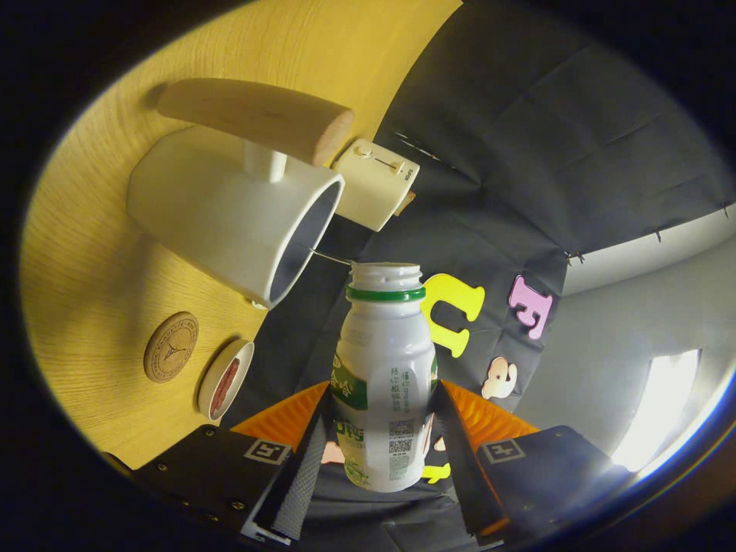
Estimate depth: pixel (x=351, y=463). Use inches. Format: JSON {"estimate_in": 4.5}
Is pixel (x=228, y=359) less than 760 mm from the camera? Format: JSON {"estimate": true}
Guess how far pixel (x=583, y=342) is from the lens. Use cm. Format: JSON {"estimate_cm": 136.6}
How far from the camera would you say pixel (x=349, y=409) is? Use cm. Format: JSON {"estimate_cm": 10.8}
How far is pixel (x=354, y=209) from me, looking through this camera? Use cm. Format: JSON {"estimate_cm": 57.7}
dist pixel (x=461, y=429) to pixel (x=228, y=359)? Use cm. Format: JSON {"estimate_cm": 33.7}
